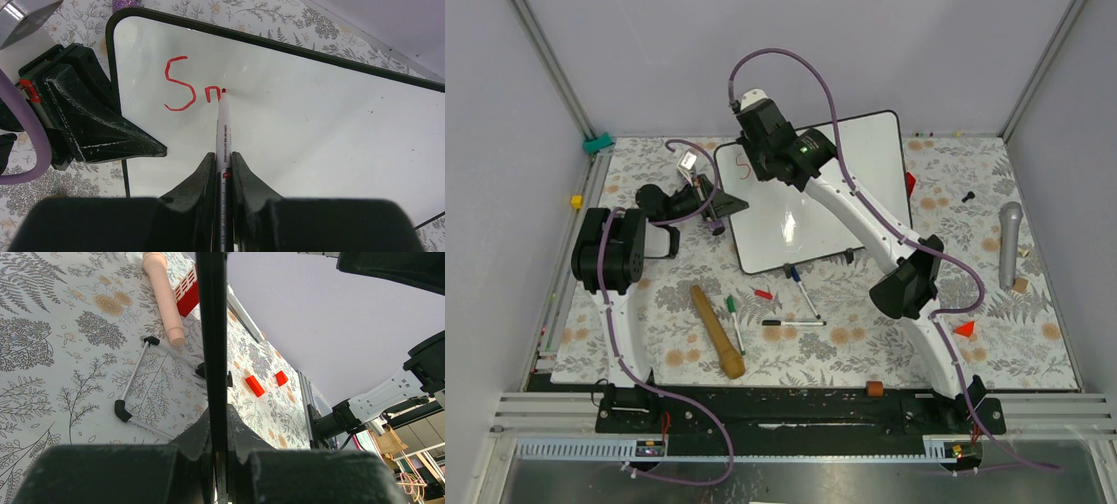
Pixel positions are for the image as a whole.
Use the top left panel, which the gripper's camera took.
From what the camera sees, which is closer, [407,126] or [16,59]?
[16,59]

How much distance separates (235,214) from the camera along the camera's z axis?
86 millimetres

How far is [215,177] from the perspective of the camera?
0.369ft

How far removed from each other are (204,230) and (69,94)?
0.541 ft

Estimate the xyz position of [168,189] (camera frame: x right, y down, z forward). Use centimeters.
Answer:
(-7.2, 7.7, 28.7)

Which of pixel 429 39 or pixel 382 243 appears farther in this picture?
pixel 429 39

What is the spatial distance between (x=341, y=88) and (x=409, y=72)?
0.39m

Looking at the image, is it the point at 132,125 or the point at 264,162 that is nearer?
the point at 132,125

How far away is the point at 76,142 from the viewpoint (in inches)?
7.96

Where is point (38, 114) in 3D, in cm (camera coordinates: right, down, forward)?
(-14.7, -1.1, 17.7)

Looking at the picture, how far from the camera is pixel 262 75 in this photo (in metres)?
0.17

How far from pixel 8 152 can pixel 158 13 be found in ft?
0.75

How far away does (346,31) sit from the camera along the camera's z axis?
0.43 metres

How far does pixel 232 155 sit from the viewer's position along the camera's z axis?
0.435ft

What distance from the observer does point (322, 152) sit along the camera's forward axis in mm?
228

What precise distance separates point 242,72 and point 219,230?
4.66 inches

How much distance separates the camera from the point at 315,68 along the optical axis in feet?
0.55
